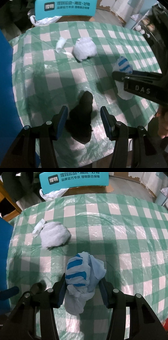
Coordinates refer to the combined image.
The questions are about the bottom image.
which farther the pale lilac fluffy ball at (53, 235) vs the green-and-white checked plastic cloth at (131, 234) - the green-and-white checked plastic cloth
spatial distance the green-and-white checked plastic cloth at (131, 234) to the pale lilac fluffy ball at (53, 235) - 7 inches
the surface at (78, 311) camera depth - 4 inches
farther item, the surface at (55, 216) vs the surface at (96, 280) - the surface at (55, 216)
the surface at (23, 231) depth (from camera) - 7 inches
